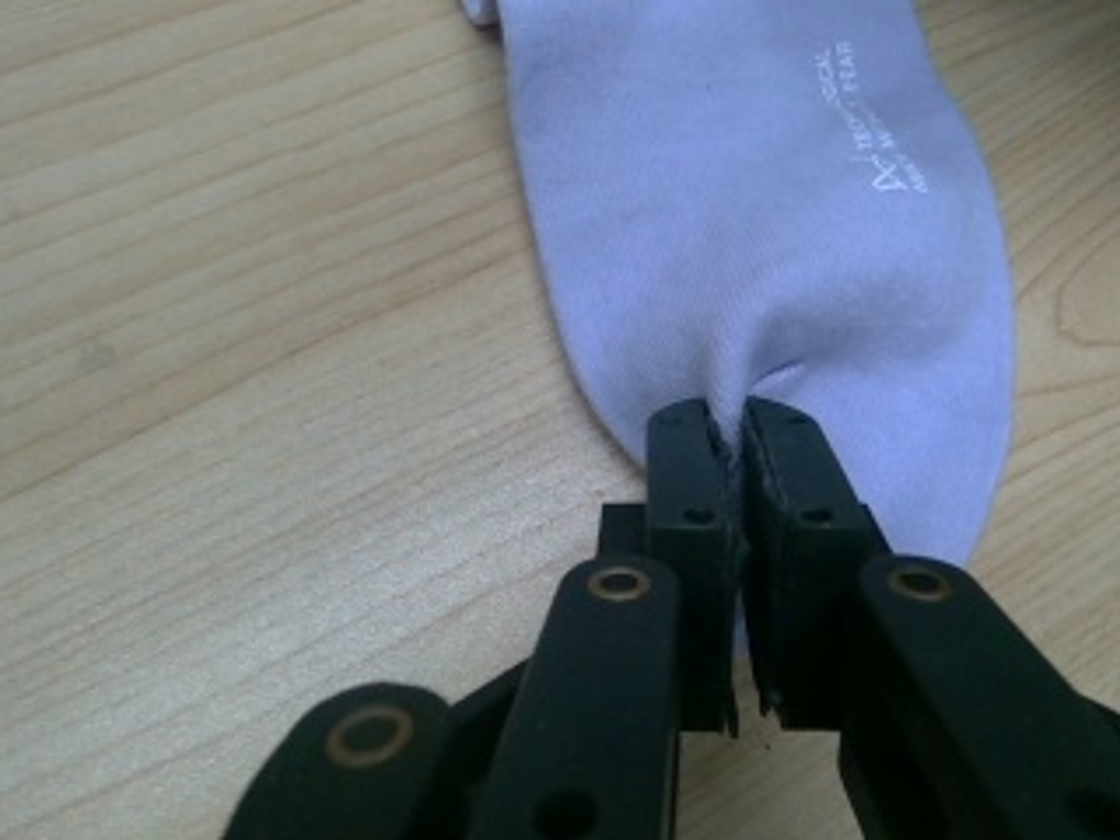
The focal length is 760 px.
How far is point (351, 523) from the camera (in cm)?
11.0
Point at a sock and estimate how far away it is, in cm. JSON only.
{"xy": [757, 190], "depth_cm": 10.8}
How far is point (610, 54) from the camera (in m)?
0.125
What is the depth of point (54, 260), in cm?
11.9
